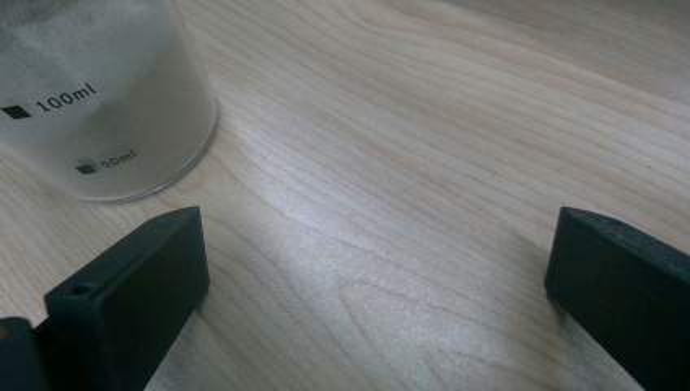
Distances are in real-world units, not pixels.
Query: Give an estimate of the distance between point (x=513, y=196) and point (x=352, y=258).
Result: Approximately 4.8 centimeters
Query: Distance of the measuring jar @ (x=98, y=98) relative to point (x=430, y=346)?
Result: Approximately 8.6 centimeters
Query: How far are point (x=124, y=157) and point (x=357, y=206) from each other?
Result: Approximately 5.8 centimeters
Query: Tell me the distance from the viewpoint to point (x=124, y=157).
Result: Approximately 8.2 centimeters
